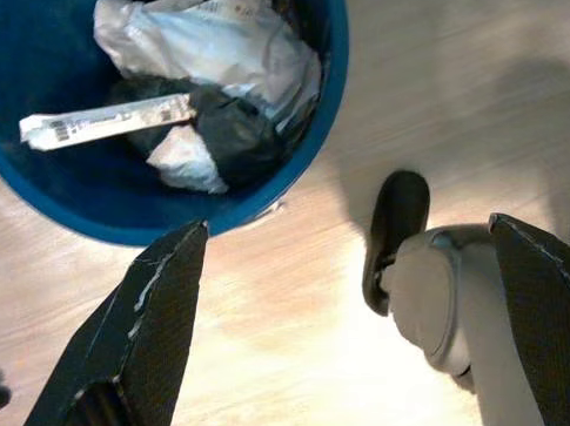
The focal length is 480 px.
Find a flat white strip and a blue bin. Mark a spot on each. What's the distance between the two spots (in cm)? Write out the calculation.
Flat white strip: at (106, 121), depth ~ 40.0 cm
Blue bin: at (53, 195), depth ~ 36.0 cm
Difference in the image plane ~ 6.3 cm
Depth difference = 40.0 - 36.0 = 4.0 cm
Total distance = sqrt(difference in the image plane**2 + depth difference**2) = sqrt(6.3**2 + 4.0**2) = 7.5 cm
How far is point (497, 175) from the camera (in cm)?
61.4
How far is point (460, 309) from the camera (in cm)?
25.9
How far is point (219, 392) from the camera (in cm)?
62.1
